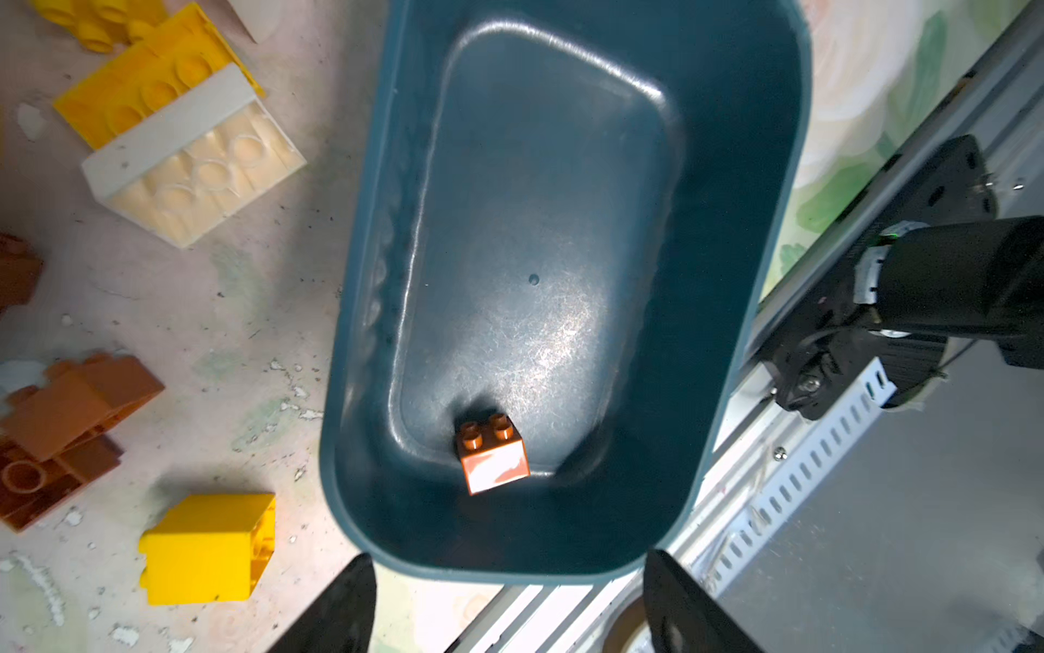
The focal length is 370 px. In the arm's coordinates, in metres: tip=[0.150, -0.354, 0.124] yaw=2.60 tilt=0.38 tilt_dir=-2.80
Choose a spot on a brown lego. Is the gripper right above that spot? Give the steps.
Brown lego: pixel (491, 447)
Where the gripper would land: (456, 415)
Gap right in the image: about 0.012 m
Gap up in the image: about -0.004 m
Image right, in the arm's axes = (cos(yaw), sin(yaw)) = (cos(2.60), sin(2.60)) = (-0.857, 0.516)
Image up, in the arm's axes = (-sin(yaw), cos(yaw)) = (-0.516, -0.857)
Move = gap right * image right + gap up * image up = 0.012 * (-0.857, 0.516) + (-0.004) * (-0.516, -0.857) = (-0.008, 0.010) m
Target = tip + move = (0.150, -0.354) + (-0.008, 0.010) = (0.142, -0.344) m
Length of the move = sqrt((-0.008)^2 + 0.010^2) = 0.013 m
Lined up (within 0.02 m)? 0.013 < 0.02, so yes
